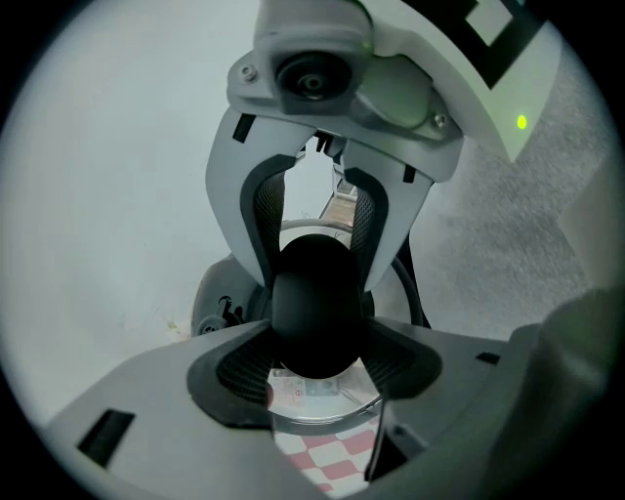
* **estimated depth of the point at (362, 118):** 53 mm
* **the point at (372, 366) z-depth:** 67 mm
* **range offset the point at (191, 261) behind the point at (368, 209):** 326 mm
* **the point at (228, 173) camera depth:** 71 mm
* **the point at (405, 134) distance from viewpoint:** 55 mm
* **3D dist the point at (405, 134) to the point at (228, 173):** 96 mm
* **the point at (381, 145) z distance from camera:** 61 mm
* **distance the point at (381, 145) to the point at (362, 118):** 16 mm
